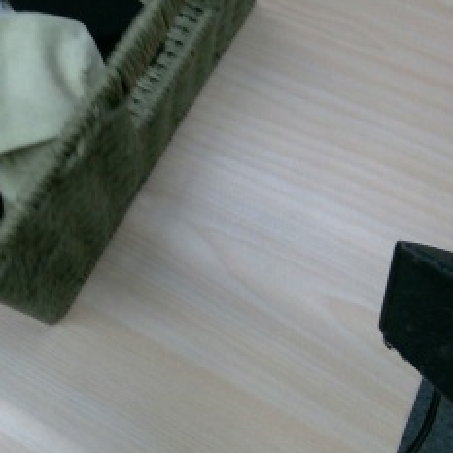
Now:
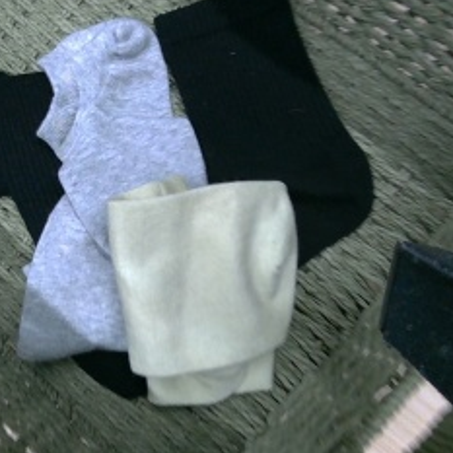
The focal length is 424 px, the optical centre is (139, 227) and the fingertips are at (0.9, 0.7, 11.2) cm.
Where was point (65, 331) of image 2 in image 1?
out of view
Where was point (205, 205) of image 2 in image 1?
[10, 25]
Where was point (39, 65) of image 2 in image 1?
out of view
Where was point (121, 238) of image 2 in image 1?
out of view
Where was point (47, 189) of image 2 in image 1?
out of view
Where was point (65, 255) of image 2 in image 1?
out of view
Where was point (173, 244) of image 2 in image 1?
out of view
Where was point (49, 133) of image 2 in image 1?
out of view
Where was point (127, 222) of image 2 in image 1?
out of view
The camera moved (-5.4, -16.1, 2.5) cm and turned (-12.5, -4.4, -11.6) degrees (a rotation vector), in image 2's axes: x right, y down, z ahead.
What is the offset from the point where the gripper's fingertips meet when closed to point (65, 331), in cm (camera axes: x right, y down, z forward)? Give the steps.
Match in image 1: out of view, so can't triangulate
Depth ≈ 20.9 cm
Right of the camera = (x - centre x) × depth / focal length = (65 - 139) × 20.9 / 424 = -3.6 cm
Down from the camera = (y - centre y) × depth / focal length = (331 - 227) × 20.9 / 424 = 5.1 cm
From the fingertips = (right, down, depth) - fingertips = (-3.6, 5.1, 20.9) - (0.9, 0.7, 11.2) = (-4.5, 4.4, 9.7) cm
Would closing now pinch that exact spot? no
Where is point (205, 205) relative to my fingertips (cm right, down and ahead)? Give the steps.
Match in image 1: (10, 25)
Lens distortion: small
With the camera's turn undone = (10, 25) rotated by (12.5, 4.4, 11.6) degrees = (87, -121)
Shift in y = -121 - 205 = -326 px
Pixels from centre = -121 - 227 = -348 px
Depth = (focal length × move down - pixels from centre × move ahead) / shift = (424 × (-16.1) - (-348) × 2.5) / (-326) = (-6826.4 - (-870)) / (-326) = -5956.4 / (-326) = 18.3 cm
Right of the camera = (x - centre x) × depth / focal length = (205 - 139) × 18.3 / 424 = 2.8 cm
Down from the camera = (y - centre y) × depth / focal length = (205 - 227) × 18.3 / 424 = -0.9 cm
From the fingertips = (right, down, depth) - fingertips = (2.8, -0.9, 18.3) - (0.9, 0.7, 11.2) = (1.9, -1.6, 7.1) cm
Would closing now pinch that exact spot? no
